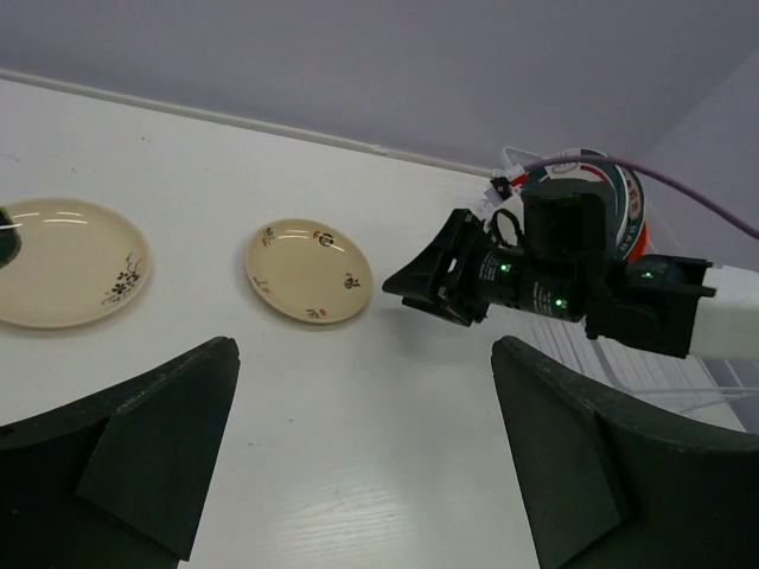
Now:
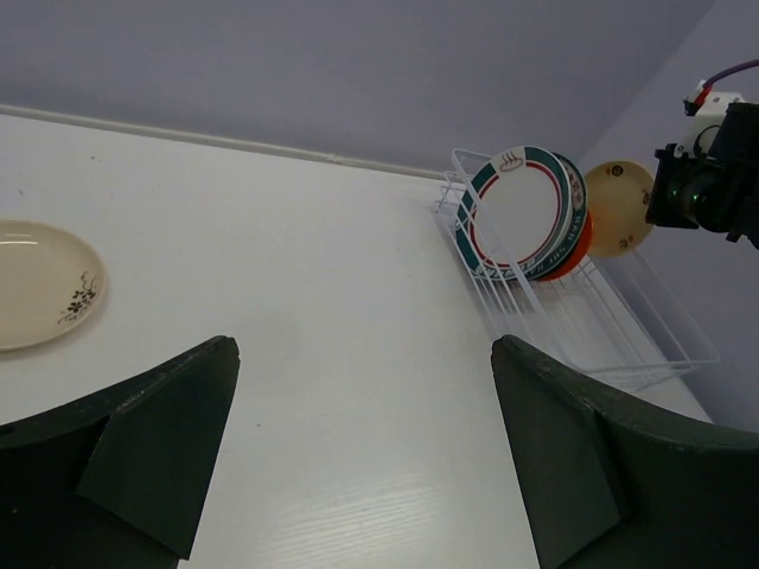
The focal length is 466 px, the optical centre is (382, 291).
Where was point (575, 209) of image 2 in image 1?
[631, 218]
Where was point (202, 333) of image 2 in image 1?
[240, 323]
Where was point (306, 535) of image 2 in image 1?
[332, 536]
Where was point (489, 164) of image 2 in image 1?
[541, 164]
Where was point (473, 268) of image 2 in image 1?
hidden
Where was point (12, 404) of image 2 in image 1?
[56, 382]
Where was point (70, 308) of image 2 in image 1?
[114, 290]
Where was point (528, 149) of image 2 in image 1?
[584, 152]
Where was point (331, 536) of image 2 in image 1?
[357, 540]
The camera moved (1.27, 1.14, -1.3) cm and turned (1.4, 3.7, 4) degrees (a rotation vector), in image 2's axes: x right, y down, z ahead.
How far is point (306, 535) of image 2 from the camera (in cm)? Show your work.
Match in image 1: (332, 536)
Lens distortion: small
With the camera's turn undone = (332, 536) rotated by (-1.4, -3.7, -4) degrees = (319, 557)
Disparity in y = 557 - 535 = 22 px
Pixels from centre = 557 - 291 = 266 px
Depth = (focal length · move down - pixels from centre · move ahead) / disparity = (466 · 1.14 - 266 · (-1.3)) / 22 = (531.24 - (-345.8)) / 22 = 877.04 / 22 = 39.9 cm
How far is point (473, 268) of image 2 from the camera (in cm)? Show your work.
Match in image 1: hidden, so can't triangulate
Depth by eye ≈ 70.5 cm
